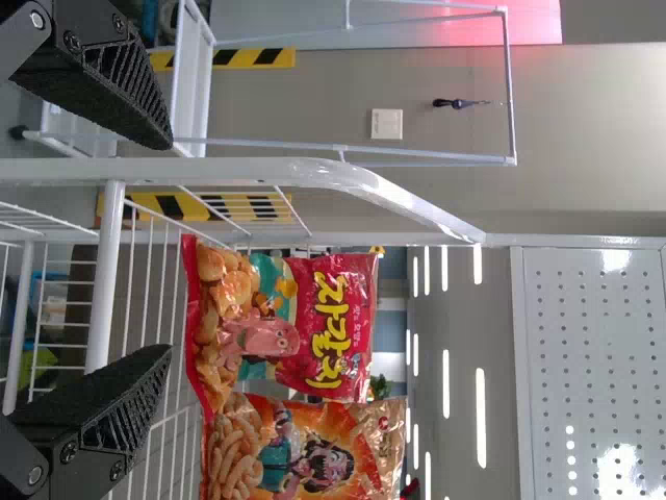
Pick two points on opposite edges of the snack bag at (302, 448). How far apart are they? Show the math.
True size ≈ 20.9 cm
Edge pixels: (202, 445), (403, 451)
Size in the image = √((403 - 202)² + (451 - 445)²) = 201 px
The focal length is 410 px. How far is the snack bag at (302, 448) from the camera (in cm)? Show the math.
Depth = focal length · true size / size in the image = 410 · 20.9 / 201 = 42.6 cm
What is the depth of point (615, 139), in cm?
148.4
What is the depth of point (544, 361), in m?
0.466
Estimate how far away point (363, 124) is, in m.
1.576
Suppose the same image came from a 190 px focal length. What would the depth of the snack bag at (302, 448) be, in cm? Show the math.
Depth = focal length · true size / size in the image = 190 · 20.9 / 201 = 19.8 cm
